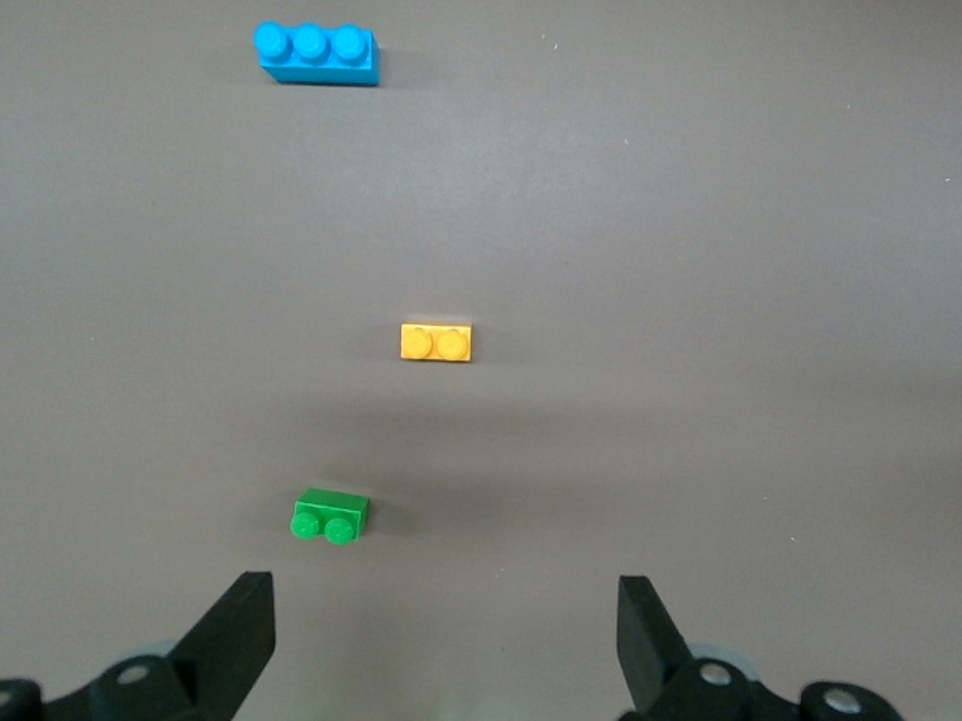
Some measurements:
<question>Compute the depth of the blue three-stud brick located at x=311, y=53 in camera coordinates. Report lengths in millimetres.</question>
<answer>The blue three-stud brick located at x=311, y=53 lies at roughly 452 mm from the camera.</answer>
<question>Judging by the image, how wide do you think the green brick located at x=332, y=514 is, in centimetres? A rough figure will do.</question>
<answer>Measured across, the green brick located at x=332, y=514 comes to 6 cm.</answer>
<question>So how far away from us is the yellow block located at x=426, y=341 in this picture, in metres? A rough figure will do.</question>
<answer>The depth of the yellow block located at x=426, y=341 is 0.52 m.</answer>
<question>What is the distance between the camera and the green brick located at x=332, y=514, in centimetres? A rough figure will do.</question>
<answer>Looking through the camera, the green brick located at x=332, y=514 is about 54 cm away.</answer>
